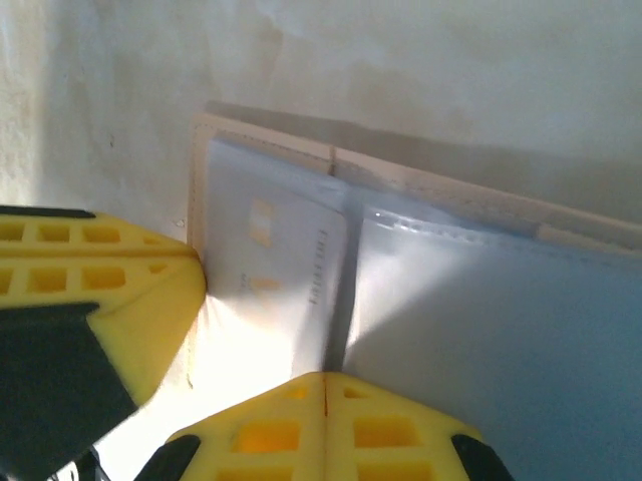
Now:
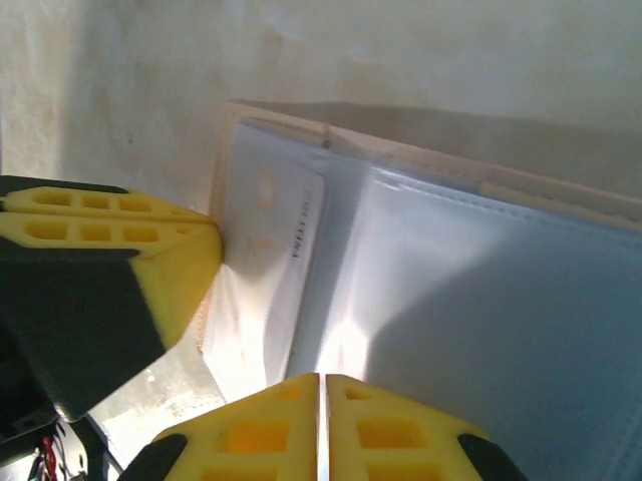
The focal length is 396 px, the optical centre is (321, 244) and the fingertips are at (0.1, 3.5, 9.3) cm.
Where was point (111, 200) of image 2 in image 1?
[73, 229]
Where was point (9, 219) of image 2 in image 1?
out of view
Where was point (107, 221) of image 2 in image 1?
[64, 262]
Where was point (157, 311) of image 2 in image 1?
[125, 368]
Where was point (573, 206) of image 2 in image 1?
out of view
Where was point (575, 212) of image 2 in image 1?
out of view
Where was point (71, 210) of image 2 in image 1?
[21, 248]
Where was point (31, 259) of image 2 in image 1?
out of view
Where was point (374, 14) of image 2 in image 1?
[397, 8]
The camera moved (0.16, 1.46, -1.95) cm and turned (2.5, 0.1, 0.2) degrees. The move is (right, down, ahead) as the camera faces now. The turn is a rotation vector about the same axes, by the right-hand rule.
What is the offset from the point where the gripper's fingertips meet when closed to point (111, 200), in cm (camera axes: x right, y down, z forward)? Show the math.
Match in image 1: (73, 229)
Lens distortion: small
Corrected for the turn = (73, 229) rotated by (-2.5, -0.1, -0.2) degrees = (72, 247)
Shift in y = 247 - 200 = 47 px
Pixels from centre = 247 - 244 = 3 px
Depth = (focal length × move down - pixels from centre × move ahead) / shift = (396 × 1.46 - 3 × (-1.95)) / 47 = (578.16 - (-5.85)) / 47 = 584.01 / 47 = 12.4 cm
Right of the camera = (x - centre x) × depth / focal length = (111 - 321) × 12.4 / 396 = -6.6 cm
Down from the camera = (y - centre y) × depth / focal length = (200 - 244) × 12.4 / 396 = -1.4 cm
From the fingertips = (right, down, depth) - fingertips = (-6.6, -1.4, 12.4) - (0.1, 3.5, 9.3) = (-6.7, -4.9, 3.1) cm
Between the fingers? no
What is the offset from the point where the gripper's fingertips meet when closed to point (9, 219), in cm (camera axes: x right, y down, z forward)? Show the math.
Match in image 1: out of view, so can't triangulate
Depth ≈ 10.6 cm
Right of the camera ≈ -8.5 cm
Down from the camera ≈ -0.7 cm
From the fingertips = (right, down, depth) - fingertips = (-8.5, -0.7, 10.6) - (0.1, 3.5, 9.3) = (-8.6, -4.2, 1.3) cm
Between the fingers? no
